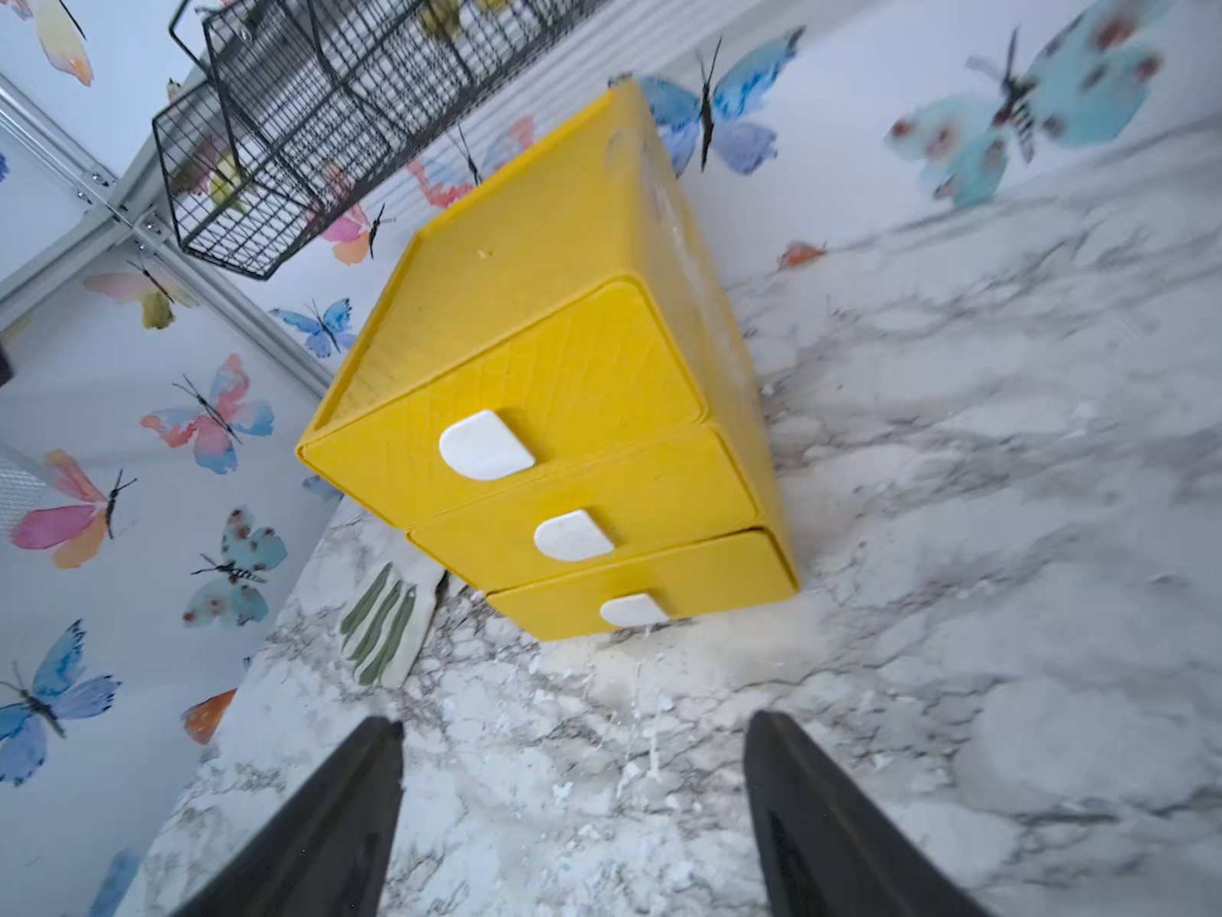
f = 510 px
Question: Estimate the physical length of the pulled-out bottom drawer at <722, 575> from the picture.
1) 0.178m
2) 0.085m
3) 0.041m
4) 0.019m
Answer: 1)

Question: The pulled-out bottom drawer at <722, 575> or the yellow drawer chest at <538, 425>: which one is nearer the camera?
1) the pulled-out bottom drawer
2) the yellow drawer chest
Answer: 2)

